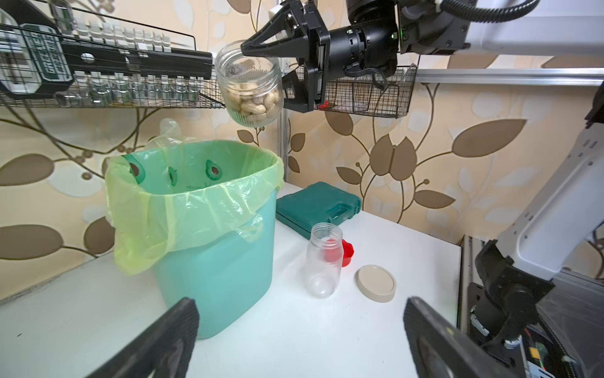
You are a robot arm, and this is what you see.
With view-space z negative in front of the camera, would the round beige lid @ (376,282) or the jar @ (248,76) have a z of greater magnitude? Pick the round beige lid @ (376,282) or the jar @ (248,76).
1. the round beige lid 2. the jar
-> 1. the round beige lid
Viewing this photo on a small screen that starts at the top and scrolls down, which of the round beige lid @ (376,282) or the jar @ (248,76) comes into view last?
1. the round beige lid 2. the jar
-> 1. the round beige lid
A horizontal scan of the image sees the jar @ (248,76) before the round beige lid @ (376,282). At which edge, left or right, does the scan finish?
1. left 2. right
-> 2. right
